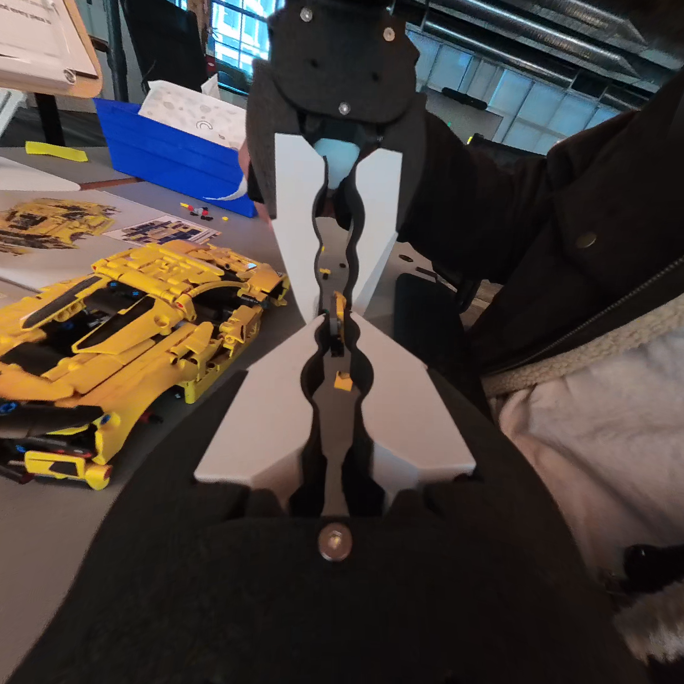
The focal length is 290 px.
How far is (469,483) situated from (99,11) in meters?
5.619

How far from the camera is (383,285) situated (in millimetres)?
483

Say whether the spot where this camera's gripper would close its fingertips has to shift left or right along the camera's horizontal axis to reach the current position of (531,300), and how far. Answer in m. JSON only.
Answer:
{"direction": "right", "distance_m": 0.196}

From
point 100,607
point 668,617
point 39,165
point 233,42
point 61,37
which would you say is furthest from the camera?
point 233,42

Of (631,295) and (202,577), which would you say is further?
(631,295)

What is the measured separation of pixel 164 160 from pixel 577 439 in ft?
2.266

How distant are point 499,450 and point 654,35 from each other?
241.95 inches

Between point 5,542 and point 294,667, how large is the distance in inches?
7.07

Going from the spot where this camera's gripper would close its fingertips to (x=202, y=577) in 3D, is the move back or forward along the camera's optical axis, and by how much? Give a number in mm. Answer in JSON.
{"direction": "back", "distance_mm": 107}

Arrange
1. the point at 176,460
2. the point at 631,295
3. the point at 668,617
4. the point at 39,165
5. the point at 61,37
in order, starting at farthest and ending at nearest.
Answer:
the point at 39,165, the point at 61,37, the point at 631,295, the point at 668,617, the point at 176,460

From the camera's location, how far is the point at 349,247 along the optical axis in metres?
0.161

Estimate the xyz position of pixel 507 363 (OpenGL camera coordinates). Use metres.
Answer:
(0.180, -0.024, -0.313)

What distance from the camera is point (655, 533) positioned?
0.587ft

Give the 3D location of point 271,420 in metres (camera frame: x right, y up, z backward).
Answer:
(-0.019, -0.021, -0.077)

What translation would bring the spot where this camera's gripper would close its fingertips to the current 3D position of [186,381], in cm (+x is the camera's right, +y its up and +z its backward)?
(-10.3, -4.1, -3.7)

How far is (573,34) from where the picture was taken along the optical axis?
12.458 ft

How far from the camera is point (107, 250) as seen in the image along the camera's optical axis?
313 millimetres

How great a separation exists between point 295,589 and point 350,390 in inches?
8.83

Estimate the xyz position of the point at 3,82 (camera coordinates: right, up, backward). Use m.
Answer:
(-0.347, 0.266, -0.294)

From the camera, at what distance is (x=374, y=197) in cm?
15.1

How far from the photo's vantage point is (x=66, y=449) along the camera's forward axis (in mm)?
134

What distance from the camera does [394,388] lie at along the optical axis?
88 mm

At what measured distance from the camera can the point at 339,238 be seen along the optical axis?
605 mm

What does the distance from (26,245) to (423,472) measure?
39.7 centimetres

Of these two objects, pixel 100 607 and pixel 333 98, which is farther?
pixel 333 98

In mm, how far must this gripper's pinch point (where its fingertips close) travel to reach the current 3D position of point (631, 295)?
224
